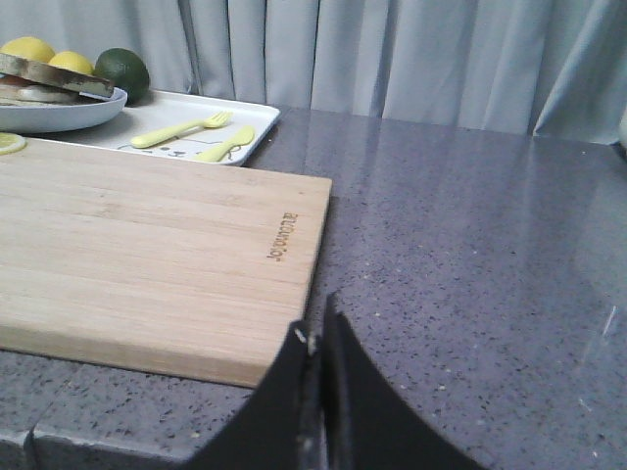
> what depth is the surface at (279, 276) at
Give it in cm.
27.0 cm.
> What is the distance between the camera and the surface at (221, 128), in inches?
22.9 in.
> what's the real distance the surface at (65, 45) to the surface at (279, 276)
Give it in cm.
68.8 cm.
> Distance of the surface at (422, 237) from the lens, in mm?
375 mm.
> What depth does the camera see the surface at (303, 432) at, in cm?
7.0 cm.
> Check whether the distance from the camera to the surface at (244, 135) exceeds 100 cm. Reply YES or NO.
NO.
